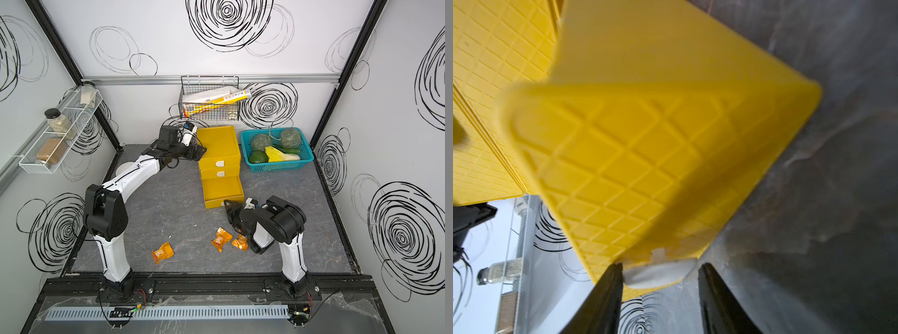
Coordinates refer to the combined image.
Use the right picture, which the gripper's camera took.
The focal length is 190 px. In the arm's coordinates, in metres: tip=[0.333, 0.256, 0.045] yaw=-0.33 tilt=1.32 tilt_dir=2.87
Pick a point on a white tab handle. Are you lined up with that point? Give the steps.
White tab handle: at (652, 277)
Going straight down, the gripper lands at: (660, 272)
Gap right in the image ≈ -0.002 m
Gap up in the image ≈ -0.005 m
Image right, in the arm's axes = (cos(yaw), sin(yaw)) = (cos(-0.33), sin(-0.33)) = (0.946, -0.324)
Image up, in the arm's axes = (-sin(yaw), cos(yaw)) = (0.324, 0.946)
Move = gap right * image right + gap up * image up = -0.002 * (0.946, -0.324) + (-0.005) * (0.324, 0.946) = (-0.004, -0.004) m
Target = tip + move = (0.333, 0.256) + (-0.004, -0.004) = (0.329, 0.252) m
Distance to move = sqrt((-0.004)^2 + (-0.004)^2) = 0.006 m
Lined up (within 0.02 m)? 0.006 < 0.02, so yes
